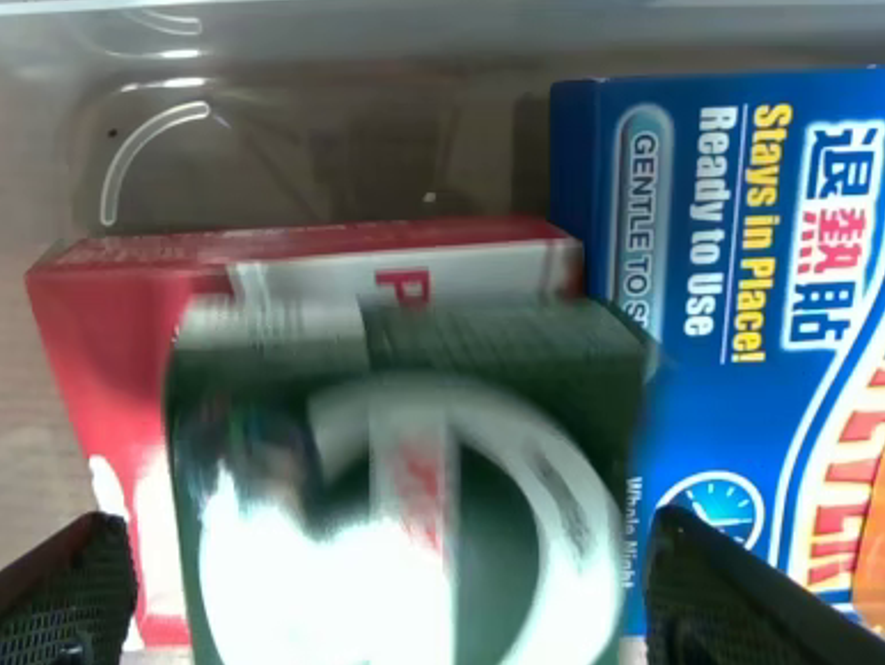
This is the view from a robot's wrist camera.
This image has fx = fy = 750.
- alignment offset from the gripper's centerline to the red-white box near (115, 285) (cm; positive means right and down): -3.7, -2.2
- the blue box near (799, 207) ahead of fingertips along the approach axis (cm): 3.9
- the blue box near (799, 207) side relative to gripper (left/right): right
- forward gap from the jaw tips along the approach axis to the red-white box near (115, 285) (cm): 3.1
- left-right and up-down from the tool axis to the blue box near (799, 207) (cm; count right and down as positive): 6.9, -3.2
